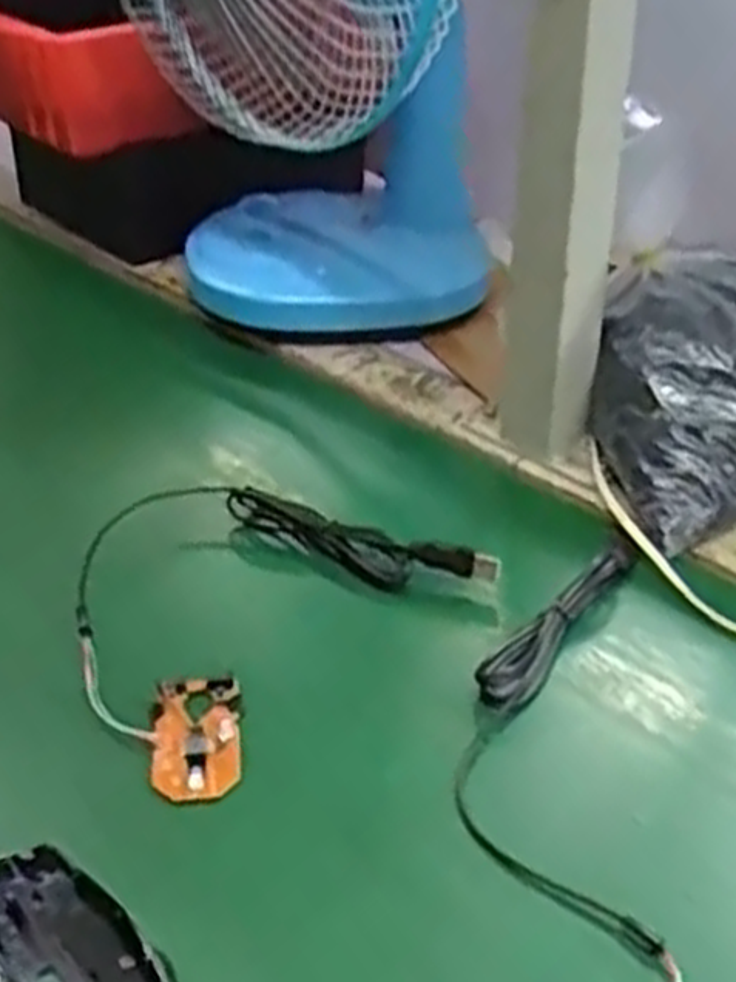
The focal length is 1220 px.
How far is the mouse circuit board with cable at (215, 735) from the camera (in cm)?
58.4
